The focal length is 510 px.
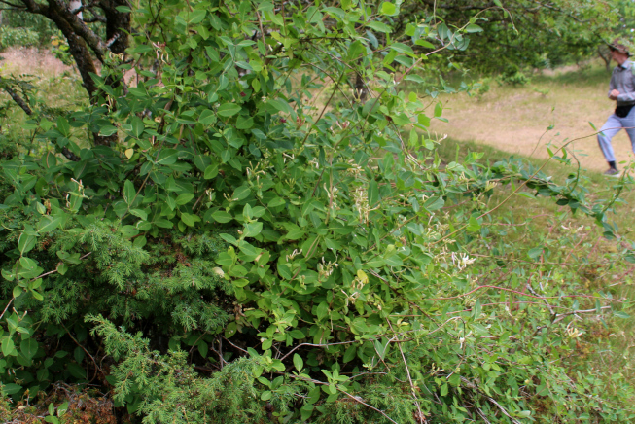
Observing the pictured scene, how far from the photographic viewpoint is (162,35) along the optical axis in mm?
2024

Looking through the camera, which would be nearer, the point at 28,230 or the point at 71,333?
the point at 28,230

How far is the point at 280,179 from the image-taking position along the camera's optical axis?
192cm

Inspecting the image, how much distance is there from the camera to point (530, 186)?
232cm

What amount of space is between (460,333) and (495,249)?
1.24 metres

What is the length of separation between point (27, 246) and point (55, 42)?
101 inches

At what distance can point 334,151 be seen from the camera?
1.91m

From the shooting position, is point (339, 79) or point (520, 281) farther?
point (520, 281)

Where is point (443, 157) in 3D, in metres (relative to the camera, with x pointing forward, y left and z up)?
(7.00, -1.75, 0.76)

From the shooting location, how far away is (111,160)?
1.99 m

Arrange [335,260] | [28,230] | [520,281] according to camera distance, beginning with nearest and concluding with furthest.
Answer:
[28,230]
[335,260]
[520,281]

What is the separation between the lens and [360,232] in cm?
179

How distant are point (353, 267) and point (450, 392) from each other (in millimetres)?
901

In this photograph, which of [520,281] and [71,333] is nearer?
[71,333]

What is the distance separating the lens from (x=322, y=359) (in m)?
1.99

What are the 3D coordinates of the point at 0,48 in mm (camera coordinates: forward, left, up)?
(10092, 6095, 3161)

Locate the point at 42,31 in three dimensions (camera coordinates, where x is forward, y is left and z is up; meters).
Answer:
(14.01, 7.37, 4.85)

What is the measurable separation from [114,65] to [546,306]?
2089 millimetres

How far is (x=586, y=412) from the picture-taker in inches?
92.0

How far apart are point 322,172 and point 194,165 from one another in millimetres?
544

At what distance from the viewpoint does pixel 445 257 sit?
6.55 ft

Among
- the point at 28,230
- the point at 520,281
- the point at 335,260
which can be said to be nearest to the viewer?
the point at 28,230

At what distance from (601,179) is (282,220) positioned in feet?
19.9
